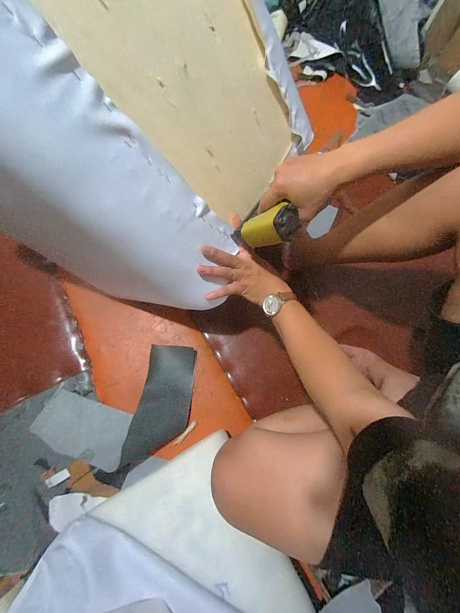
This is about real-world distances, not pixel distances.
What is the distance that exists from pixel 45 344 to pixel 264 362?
0.547 meters

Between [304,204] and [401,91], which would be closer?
[304,204]

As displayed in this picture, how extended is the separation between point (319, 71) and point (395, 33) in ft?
0.839

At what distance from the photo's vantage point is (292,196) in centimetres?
37.3

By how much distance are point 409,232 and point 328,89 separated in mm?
842

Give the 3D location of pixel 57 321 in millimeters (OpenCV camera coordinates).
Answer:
(-438, 38, 625)

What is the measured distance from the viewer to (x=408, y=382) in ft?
1.651

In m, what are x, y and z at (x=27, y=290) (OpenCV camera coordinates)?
(-0.522, -0.040, 0.633)

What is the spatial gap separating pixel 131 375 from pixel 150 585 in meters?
0.347

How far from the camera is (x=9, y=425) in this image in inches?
21.96

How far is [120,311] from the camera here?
0.630m

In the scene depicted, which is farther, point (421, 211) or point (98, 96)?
point (421, 211)

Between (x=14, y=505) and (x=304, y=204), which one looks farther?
(x=14, y=505)

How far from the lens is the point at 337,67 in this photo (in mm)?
894

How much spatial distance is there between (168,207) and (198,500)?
510 millimetres

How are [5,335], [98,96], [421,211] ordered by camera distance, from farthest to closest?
[5,335]
[421,211]
[98,96]

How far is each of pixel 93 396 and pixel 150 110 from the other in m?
0.573

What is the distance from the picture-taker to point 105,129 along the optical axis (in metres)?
0.305

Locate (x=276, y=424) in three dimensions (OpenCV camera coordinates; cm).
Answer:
(7.9, 20.1, 42.0)

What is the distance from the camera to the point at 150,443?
532 mm

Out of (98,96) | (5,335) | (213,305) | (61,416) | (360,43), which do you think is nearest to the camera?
(98,96)

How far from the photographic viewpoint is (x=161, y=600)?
0.369m

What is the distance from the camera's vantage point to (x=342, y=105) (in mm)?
865
